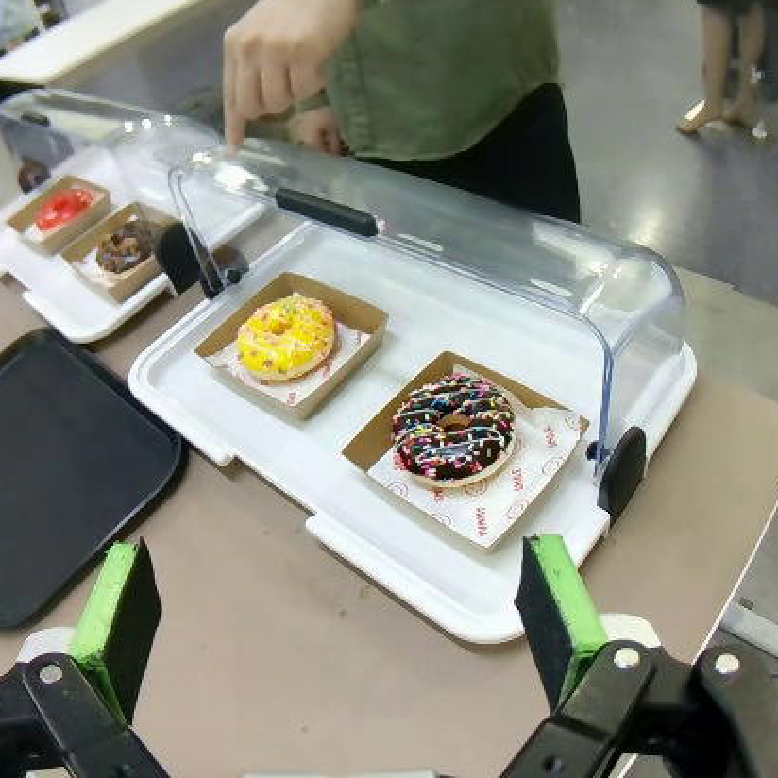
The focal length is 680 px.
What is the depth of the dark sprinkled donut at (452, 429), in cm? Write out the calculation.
True size ≈ 8.9 cm
Opposite edges: (393, 429), (512, 429)
Size in the image = 512 − 393 = 119 px
Depth = focal length × true size ÷ size in the image = 680 × 8.9 ÷ 119 = 50.9 cm
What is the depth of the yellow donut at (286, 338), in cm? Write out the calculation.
True size ≈ 9.0 cm
Opposite edges: (241, 356), (333, 321)
Size in the image = √((333 − 241)² + (356 − 321)²) = 98 px
Depth = focal length × true size ÷ size in the image = 680 × 9.0 ÷ 98 = 62.4 cm
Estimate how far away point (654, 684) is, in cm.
8.7
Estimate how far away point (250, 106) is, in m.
0.486
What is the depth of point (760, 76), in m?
2.169
